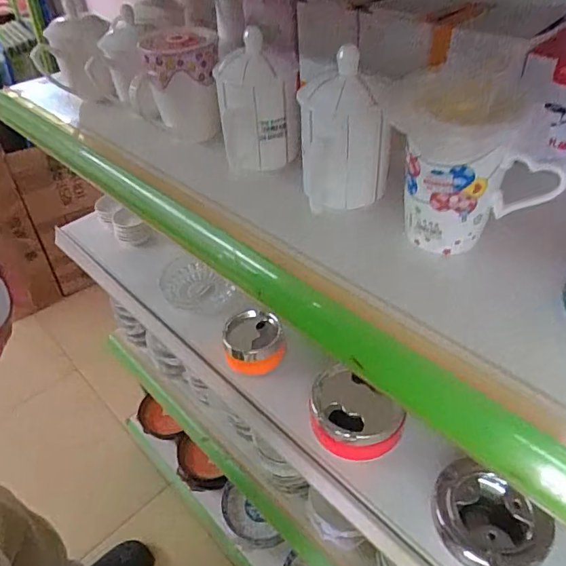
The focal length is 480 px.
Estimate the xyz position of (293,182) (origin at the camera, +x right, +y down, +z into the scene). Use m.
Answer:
(0.011, -0.108, 0.525)

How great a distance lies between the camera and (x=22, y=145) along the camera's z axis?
5.449 ft

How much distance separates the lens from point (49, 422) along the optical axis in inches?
64.47

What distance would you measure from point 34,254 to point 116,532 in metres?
1.17

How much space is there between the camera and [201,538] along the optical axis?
1.31m

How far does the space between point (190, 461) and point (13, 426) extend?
799 mm

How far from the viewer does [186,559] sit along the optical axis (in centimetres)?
128.8

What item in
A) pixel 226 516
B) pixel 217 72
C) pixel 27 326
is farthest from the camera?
pixel 27 326

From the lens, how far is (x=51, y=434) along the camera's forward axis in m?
1.61

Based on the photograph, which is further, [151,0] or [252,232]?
[151,0]

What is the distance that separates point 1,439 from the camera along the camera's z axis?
160.2cm

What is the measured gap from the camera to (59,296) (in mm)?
2054

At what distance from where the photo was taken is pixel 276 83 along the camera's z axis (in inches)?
18.78

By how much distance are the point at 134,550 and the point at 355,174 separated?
1.22 m

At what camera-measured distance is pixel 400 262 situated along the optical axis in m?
0.43

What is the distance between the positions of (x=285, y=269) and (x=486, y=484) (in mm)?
332

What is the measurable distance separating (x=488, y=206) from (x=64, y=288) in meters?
1.98

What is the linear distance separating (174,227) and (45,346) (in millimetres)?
1491

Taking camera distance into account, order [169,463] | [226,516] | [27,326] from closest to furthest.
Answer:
1. [226,516]
2. [169,463]
3. [27,326]

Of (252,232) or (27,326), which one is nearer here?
(252,232)

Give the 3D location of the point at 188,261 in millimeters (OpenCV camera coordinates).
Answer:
(-165, -37, 844)

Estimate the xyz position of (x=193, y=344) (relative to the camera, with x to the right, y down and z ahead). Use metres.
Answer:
(-0.133, 0.091, 0.721)

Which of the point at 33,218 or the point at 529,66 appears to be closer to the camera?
the point at 529,66
